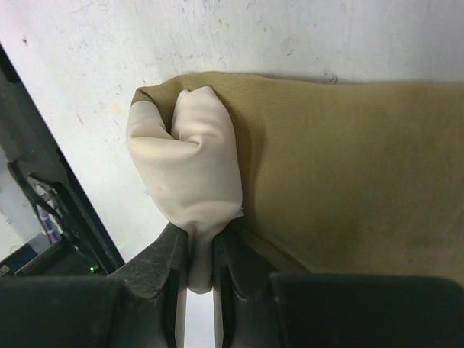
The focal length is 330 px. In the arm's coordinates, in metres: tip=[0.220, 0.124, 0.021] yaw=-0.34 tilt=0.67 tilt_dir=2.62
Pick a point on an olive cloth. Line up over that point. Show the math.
Olive cloth: at (385, 167)
Where the gripper would land: (211, 211)
Offset right in the picture ≈ 0.058 m
Offset up in the picture ≈ 0.067 m
Picture right, in the arm's axes = (cos(yaw), sin(yaw)) = (cos(-0.34), sin(-0.34)) = (0.943, -0.333)
Picture up, in the arm's axes = (-sin(yaw), cos(yaw)) = (0.333, 0.943)
Move = offset right × picture right + offset up × picture up = 0.058 × (0.943, -0.333) + 0.067 × (0.333, 0.943) = (0.077, 0.044) m
Goal = tip + move = (0.220, 0.124) + (0.077, 0.044) = (0.297, 0.168) m
Length of the move = √(0.077² + 0.044²) = 0.089 m
Lined up before the move (within 0.02 m)? 0.089 ≥ 0.02, so no
